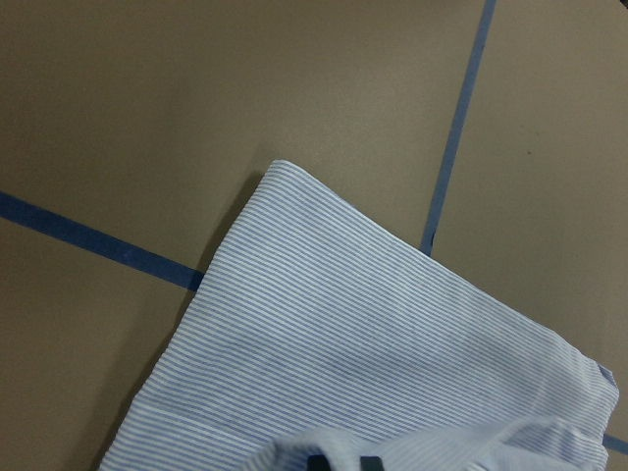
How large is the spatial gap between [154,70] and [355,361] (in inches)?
7.25

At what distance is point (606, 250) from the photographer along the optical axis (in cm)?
38.4

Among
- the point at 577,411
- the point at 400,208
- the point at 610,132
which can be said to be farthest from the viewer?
the point at 610,132

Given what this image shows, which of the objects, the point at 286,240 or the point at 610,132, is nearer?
the point at 286,240

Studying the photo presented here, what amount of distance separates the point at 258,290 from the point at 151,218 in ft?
0.20

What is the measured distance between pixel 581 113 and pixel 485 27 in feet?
0.40

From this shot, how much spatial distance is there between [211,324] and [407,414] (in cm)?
13.0

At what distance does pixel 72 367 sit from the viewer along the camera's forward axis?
195 mm

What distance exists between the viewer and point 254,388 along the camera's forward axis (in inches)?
8.77

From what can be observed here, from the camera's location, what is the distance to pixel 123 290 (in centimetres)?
20.8

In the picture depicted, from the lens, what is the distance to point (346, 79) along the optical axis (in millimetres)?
277

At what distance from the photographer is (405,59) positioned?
0.30 meters

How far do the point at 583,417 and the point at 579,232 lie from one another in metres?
0.14

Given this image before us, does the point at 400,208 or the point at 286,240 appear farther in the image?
the point at 400,208

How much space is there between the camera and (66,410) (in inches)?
7.56

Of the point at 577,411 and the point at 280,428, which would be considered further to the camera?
the point at 577,411

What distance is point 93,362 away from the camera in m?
0.20

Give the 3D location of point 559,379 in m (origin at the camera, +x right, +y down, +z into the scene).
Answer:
(0.171, 0.099, 0.318)

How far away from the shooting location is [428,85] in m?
0.31

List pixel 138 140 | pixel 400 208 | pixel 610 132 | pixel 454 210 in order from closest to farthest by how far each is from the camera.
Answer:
pixel 138 140 → pixel 400 208 → pixel 454 210 → pixel 610 132

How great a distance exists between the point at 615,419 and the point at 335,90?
0.35 meters

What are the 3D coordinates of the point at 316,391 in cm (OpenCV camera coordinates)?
(0.1, 8.1, 24.2)

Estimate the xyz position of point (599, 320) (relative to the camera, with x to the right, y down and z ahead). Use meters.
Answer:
(0.231, 0.067, 0.370)
